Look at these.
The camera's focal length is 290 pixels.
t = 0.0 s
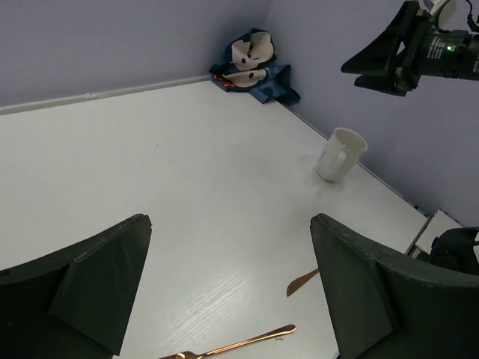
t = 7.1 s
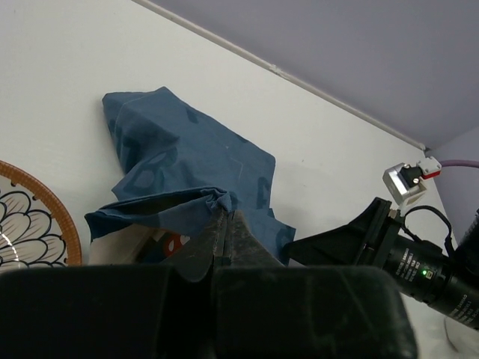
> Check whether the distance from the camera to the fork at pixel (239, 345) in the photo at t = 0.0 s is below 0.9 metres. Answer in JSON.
{"estimate": true}
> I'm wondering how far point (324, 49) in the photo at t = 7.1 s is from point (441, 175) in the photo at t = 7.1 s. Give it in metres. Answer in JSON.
{"estimate_m": 0.503}
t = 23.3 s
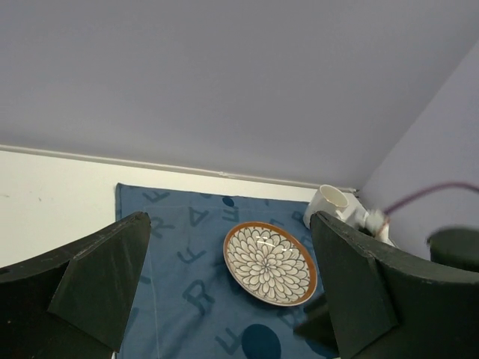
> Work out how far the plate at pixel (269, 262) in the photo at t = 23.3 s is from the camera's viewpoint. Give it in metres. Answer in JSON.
{"estimate_m": 0.622}
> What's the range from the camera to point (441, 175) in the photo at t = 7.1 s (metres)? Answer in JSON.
{"estimate_m": 0.792}
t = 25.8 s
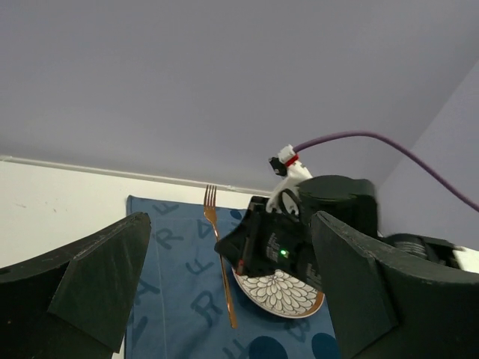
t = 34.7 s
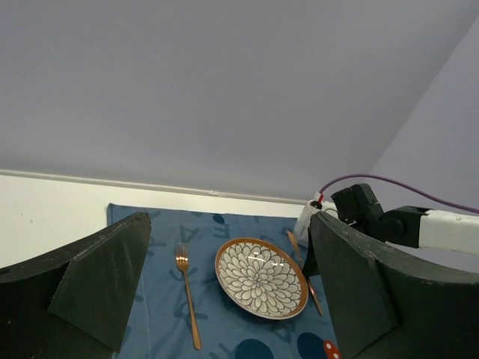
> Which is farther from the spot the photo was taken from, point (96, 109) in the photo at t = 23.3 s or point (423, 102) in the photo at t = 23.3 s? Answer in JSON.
{"estimate": "point (423, 102) in the photo at t = 23.3 s"}
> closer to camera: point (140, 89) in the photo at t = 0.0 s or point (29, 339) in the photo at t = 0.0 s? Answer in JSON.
{"estimate": "point (29, 339) in the photo at t = 0.0 s"}
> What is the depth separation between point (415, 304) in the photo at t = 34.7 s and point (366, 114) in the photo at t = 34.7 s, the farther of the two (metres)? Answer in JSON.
{"estimate_m": 0.813}
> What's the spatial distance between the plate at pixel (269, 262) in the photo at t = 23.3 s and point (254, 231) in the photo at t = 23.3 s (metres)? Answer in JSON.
{"estimate_m": 0.078}
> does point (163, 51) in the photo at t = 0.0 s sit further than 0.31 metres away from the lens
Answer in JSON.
{"estimate": true}
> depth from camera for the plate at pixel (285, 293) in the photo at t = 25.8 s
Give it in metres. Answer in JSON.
{"estimate_m": 0.589}
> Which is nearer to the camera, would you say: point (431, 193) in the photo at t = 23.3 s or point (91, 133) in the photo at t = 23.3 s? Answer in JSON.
{"estimate": "point (91, 133) in the photo at t = 23.3 s"}
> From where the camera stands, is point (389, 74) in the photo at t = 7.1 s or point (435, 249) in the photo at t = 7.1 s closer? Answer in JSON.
{"estimate": "point (435, 249) in the photo at t = 7.1 s"}
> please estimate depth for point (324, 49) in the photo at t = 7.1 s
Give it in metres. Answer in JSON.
{"estimate_m": 0.568}
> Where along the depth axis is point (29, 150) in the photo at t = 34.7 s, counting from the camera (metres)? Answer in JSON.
{"estimate_m": 0.633}
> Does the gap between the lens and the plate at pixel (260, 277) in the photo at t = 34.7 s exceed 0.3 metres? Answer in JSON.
{"estimate": true}
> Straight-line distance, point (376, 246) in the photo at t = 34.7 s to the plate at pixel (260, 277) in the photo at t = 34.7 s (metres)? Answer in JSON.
{"estimate_m": 0.564}
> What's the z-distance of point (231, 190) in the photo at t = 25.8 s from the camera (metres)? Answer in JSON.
{"estimate_m": 0.836}
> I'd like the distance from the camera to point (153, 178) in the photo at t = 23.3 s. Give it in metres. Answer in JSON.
{"estimate_m": 0.704}
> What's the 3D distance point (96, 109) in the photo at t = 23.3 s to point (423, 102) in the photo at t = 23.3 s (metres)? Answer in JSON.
{"estimate_m": 0.907}
